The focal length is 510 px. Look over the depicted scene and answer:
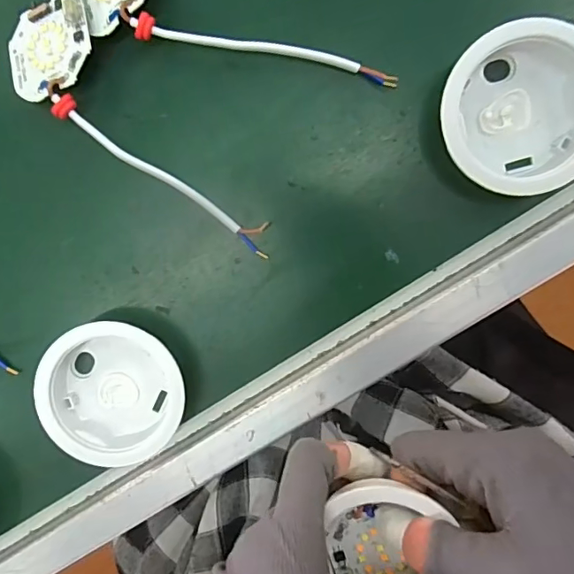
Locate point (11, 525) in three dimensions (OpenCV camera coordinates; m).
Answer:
(-0.159, 0.137, 0.286)

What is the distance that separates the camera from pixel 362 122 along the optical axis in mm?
253

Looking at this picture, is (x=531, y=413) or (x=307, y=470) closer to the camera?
(x=307, y=470)

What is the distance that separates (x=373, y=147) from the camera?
0.26 m

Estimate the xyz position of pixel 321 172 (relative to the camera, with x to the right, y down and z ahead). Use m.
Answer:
(0.017, -0.057, 0.257)

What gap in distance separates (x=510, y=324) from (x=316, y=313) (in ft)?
0.57

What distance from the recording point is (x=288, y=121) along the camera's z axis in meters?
0.25

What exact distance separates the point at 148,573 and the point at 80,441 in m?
0.20

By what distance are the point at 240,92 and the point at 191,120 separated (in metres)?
0.03

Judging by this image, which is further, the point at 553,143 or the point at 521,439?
the point at 553,143

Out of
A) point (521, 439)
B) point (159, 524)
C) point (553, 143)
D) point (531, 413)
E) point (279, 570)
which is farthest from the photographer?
point (159, 524)

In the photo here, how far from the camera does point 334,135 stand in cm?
25.4

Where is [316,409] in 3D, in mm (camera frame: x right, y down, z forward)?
(14, 62, 262)

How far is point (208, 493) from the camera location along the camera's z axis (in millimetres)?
406

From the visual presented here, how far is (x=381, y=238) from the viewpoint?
262 millimetres

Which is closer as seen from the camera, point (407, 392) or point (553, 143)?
point (553, 143)

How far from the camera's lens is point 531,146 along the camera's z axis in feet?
0.83

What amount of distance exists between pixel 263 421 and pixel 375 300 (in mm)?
85

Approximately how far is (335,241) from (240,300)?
0.06m

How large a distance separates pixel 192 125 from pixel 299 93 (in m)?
0.06

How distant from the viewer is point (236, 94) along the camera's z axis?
0.25m

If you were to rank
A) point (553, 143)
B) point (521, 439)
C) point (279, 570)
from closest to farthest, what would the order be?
point (279, 570)
point (521, 439)
point (553, 143)

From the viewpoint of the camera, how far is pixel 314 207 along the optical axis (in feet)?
0.85
